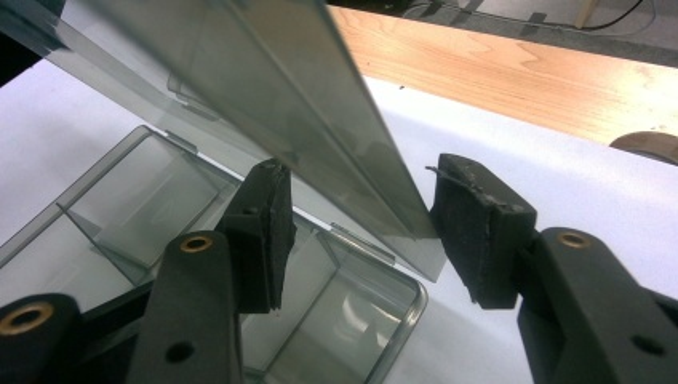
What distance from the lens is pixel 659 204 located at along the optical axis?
0.163 metres

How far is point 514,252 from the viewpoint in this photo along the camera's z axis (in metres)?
0.077

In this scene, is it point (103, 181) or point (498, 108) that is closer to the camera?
point (103, 181)

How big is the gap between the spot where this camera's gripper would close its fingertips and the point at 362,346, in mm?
77

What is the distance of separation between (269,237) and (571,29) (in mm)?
1503

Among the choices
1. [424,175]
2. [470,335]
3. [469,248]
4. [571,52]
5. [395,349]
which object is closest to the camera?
[469,248]

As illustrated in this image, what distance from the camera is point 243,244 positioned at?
0.246 ft

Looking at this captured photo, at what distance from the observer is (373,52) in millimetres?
307

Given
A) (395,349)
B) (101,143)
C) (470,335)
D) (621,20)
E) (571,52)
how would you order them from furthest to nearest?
1. (621,20)
2. (101,143)
3. (571,52)
4. (470,335)
5. (395,349)

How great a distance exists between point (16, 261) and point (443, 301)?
223 millimetres

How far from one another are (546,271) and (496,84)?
22.3 cm

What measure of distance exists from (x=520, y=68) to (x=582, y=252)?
23.5cm

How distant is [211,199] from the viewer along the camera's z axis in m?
0.220

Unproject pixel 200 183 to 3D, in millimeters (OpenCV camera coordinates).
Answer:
(-83, -5, 209)

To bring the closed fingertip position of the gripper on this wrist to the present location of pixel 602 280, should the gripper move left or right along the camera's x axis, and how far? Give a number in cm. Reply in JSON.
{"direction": "right", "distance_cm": 3.7}

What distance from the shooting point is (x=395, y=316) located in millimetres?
161

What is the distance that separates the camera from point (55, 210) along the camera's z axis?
194 mm

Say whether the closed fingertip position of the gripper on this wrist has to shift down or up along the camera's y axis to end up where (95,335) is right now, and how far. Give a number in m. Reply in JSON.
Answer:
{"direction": "down", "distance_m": 0.020}

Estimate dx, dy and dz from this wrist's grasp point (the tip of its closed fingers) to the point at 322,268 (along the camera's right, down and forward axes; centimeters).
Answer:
(-1.6, 2.9, 5.2)

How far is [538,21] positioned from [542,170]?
1408 millimetres

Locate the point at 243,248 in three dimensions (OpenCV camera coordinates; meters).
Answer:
(-0.020, 0.012, 0.075)

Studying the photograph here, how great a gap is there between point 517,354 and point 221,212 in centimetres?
17.3

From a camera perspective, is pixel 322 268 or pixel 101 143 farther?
pixel 101 143

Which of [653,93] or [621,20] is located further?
[621,20]

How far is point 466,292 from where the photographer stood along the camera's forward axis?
6.33 inches

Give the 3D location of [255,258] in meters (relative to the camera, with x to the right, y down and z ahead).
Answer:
(-0.018, 0.015, 0.076)

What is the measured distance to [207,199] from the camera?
0.218m
